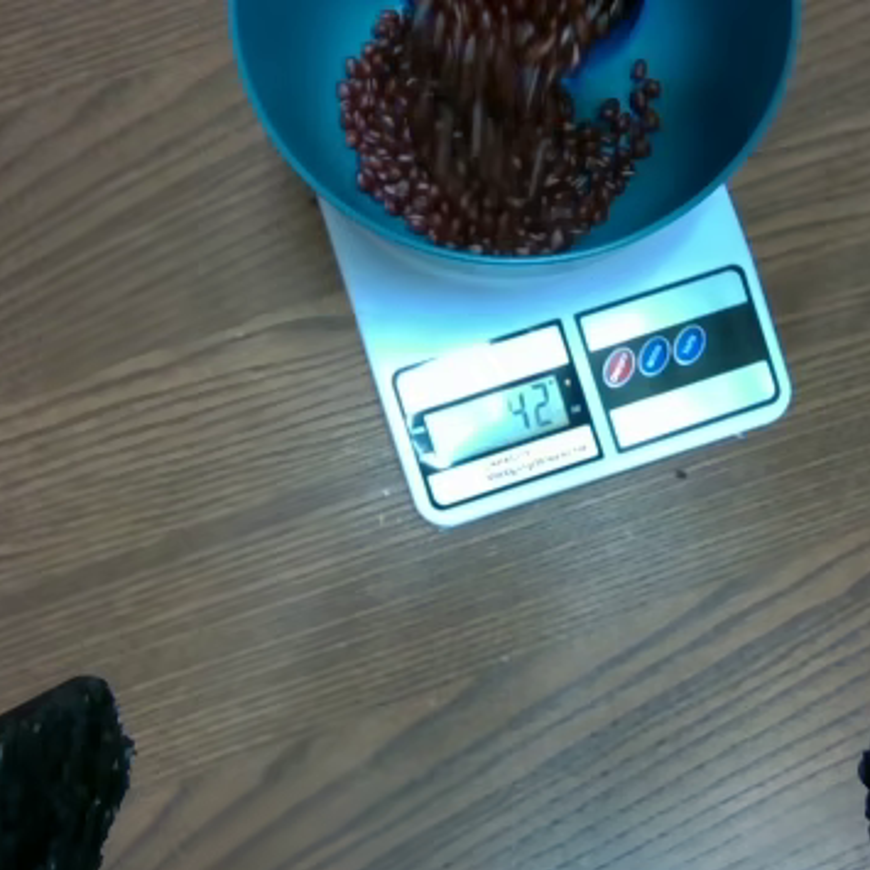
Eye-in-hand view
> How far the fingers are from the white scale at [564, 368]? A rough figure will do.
9 in
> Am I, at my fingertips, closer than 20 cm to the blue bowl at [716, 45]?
no
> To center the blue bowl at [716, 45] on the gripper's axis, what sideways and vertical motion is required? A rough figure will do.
3 in right, 3 in up
